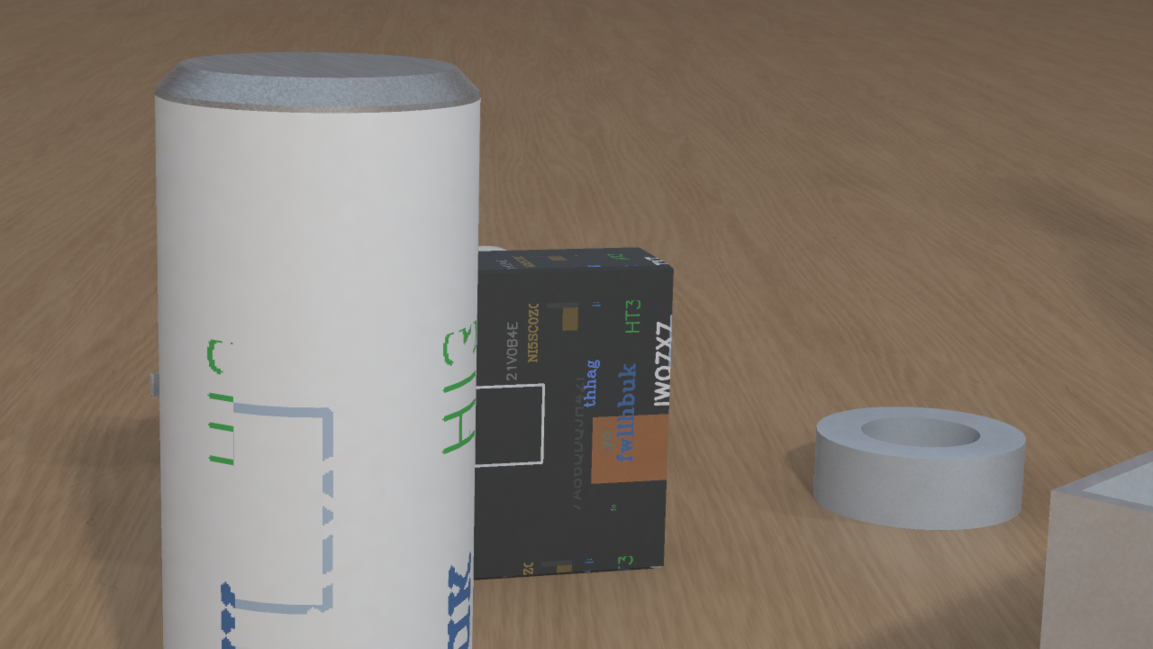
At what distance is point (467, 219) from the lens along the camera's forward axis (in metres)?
0.36

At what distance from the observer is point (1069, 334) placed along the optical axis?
2.689 ft

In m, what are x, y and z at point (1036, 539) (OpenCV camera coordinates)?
(0.118, 0.055, 0.567)

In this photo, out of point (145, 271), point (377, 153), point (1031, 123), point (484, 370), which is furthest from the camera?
point (1031, 123)

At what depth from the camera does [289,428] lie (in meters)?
0.35

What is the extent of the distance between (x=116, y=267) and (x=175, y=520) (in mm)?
561

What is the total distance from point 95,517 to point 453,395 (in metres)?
0.23

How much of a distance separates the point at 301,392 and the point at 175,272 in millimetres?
29

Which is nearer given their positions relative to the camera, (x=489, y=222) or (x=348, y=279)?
(x=348, y=279)

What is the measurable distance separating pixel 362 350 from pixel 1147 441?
38.4 cm

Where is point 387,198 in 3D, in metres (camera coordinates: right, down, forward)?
(-0.029, -0.020, 0.343)

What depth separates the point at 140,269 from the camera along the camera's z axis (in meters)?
0.90

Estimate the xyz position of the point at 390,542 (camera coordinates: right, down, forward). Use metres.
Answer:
(-0.030, 0.035, 0.355)

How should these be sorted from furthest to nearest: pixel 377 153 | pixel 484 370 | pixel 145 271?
pixel 145 271 → pixel 484 370 → pixel 377 153

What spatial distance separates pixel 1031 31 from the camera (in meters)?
2.39

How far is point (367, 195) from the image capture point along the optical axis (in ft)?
1.12

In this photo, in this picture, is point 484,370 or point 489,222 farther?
point 489,222

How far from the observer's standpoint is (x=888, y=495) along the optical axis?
57.4 cm

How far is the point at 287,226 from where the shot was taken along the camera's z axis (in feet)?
1.12

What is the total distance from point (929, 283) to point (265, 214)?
1.988ft

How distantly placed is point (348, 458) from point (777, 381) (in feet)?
1.31

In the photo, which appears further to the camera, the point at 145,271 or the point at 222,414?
the point at 145,271

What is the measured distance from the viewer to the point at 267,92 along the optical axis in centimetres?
33.9
